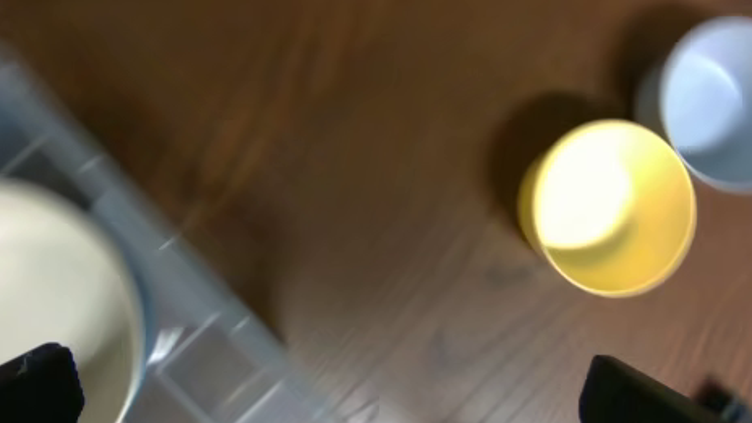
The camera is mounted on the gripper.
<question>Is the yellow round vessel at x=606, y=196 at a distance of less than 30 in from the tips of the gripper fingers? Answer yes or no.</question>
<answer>yes</answer>
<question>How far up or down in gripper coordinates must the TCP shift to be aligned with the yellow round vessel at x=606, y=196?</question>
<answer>down: 3.6 in</answer>
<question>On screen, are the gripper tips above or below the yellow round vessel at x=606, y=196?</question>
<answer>below</answer>
